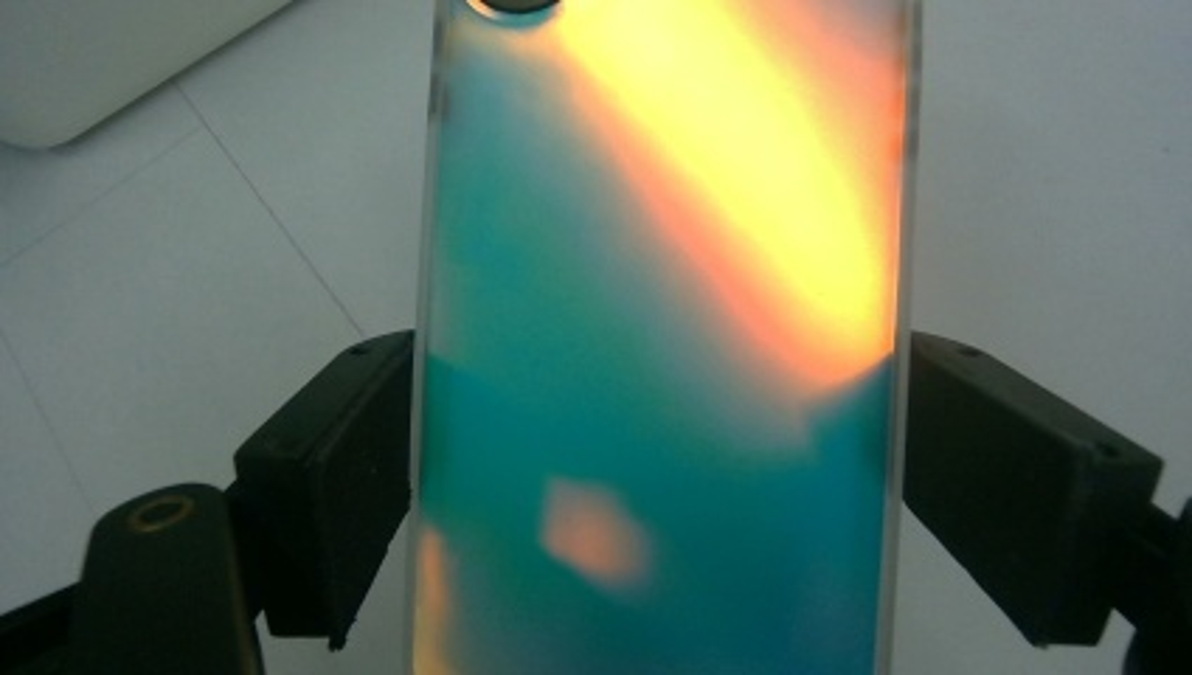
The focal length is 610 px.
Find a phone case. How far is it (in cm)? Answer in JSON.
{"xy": [656, 510], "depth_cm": 8.0}
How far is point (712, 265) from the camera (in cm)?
8.0
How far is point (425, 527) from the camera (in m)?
0.08
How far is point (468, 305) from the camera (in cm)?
8.0
